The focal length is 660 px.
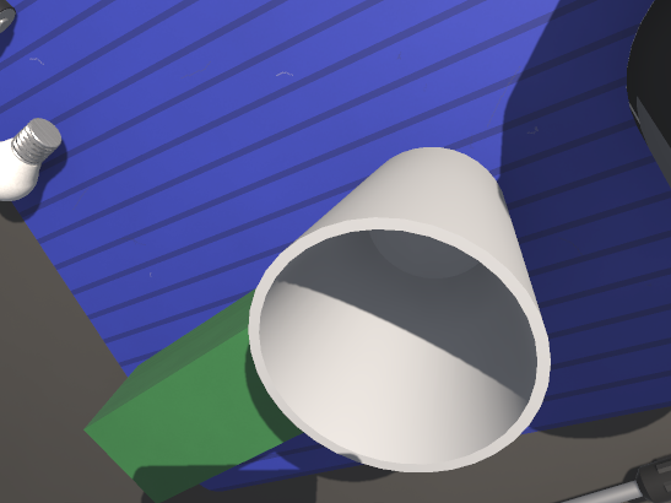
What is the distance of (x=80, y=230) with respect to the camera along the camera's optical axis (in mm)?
289

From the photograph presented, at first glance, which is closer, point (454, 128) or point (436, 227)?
point (436, 227)

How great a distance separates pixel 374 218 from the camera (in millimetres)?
152

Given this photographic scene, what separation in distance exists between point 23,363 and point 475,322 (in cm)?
23.8

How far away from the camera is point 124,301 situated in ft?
0.987

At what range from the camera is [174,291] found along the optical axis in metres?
0.291

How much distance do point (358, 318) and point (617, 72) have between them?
114 mm

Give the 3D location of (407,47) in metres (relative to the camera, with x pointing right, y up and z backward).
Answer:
(0.024, 0.068, -0.221)

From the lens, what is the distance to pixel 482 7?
0.210 m

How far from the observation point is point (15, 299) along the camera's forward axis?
318 millimetres

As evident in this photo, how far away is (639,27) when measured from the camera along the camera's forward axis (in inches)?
7.73

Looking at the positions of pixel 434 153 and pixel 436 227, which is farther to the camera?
pixel 434 153

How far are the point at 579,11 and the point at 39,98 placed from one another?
0.668 ft

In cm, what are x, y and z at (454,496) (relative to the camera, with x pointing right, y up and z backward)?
(5.4, -11.2, -30.4)

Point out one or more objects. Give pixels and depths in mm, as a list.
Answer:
- cup (406, 320): 232 mm
- block (191, 409): 256 mm
- bulb (15, 161): 257 mm
- screwdriver (649, 482): 259 mm

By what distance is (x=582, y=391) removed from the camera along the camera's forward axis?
0.263m

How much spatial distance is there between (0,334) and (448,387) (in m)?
0.240
